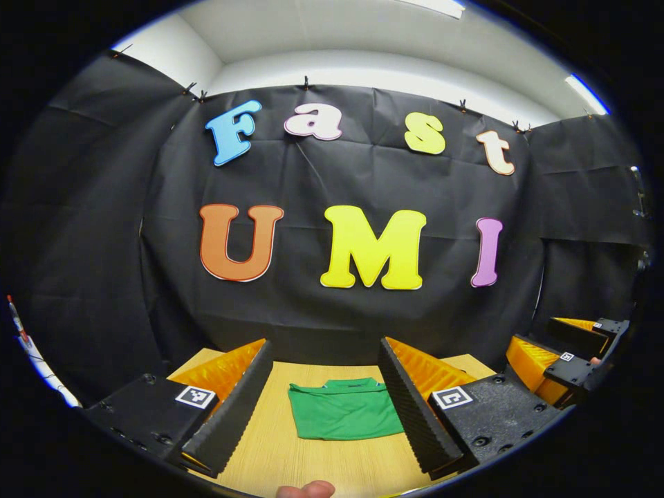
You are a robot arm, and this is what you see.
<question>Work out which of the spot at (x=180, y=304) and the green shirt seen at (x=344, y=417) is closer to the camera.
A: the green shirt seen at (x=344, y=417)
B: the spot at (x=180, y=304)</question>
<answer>A</answer>
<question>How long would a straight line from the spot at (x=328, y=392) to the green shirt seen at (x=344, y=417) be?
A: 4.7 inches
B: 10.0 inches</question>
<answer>A</answer>
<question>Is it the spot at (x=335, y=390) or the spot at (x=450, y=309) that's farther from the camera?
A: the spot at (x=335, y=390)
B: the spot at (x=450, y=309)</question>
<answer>B</answer>
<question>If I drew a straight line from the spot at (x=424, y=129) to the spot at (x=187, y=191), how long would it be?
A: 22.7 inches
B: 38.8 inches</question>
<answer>B</answer>
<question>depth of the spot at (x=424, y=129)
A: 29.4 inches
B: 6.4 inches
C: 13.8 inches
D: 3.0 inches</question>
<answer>A</answer>
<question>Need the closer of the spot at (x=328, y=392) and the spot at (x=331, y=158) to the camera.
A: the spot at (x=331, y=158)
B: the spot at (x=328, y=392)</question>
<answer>B</answer>
